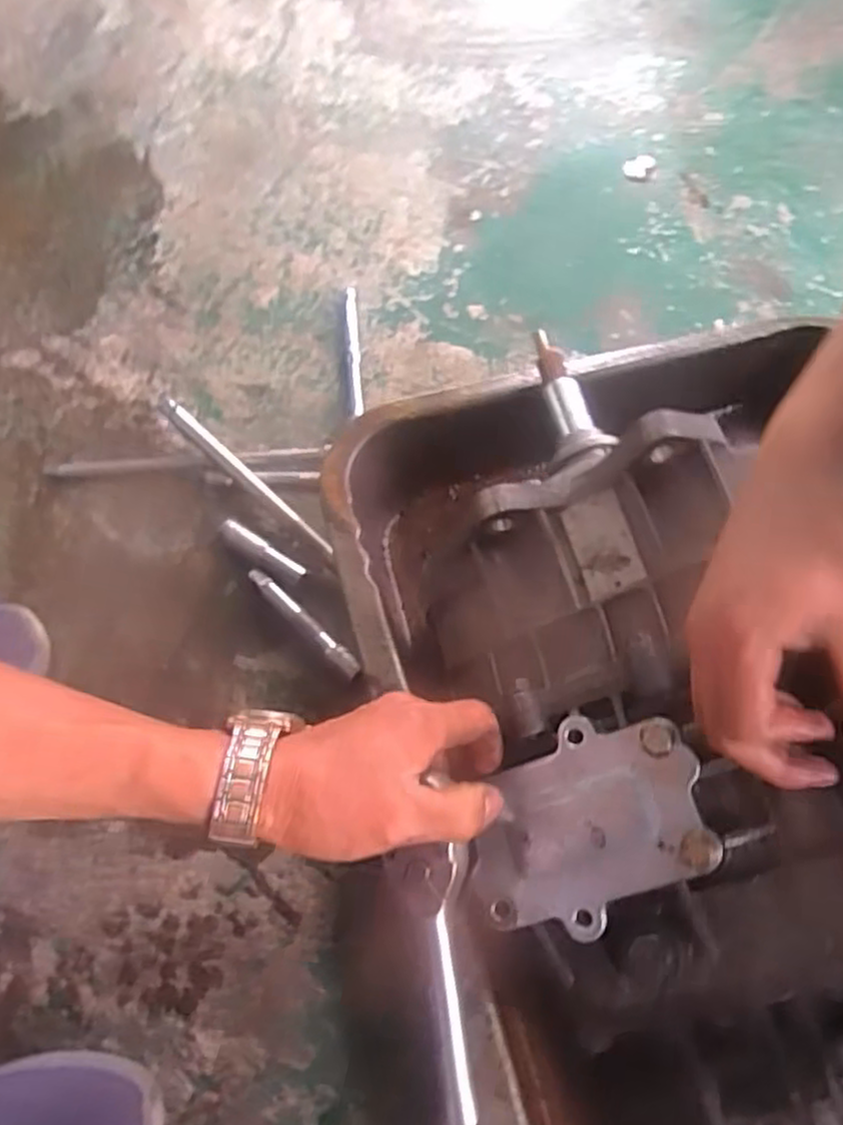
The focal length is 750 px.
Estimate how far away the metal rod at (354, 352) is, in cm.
68.5
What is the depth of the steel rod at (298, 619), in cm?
57.9
